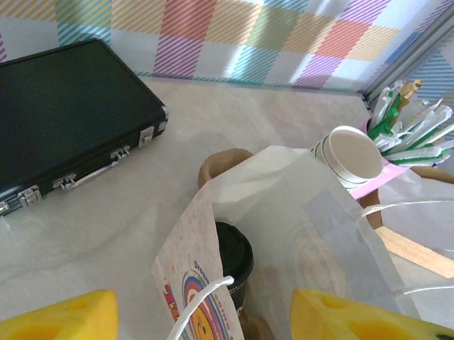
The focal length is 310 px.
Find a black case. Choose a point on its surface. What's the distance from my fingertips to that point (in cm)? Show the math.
Where the fingertips would meet: at (203, 306), depth: about 9.3 cm
Black case: at (49, 118), depth: about 43.5 cm
Ahead = object depth - fingertip depth = 43.5 - 9.3 = 34.2 cm
Right of the fingertips: about -21.7 cm
Down from the fingertips: about -13.6 cm
Distance = sqrt(ahead^2 + right^2 + down^2) = sqrt(34.2^2 + (-21.7)^2 + (-13.6)^2) = 42.7 cm
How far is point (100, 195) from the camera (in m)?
0.47
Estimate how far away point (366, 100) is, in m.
0.85
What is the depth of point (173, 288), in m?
0.34
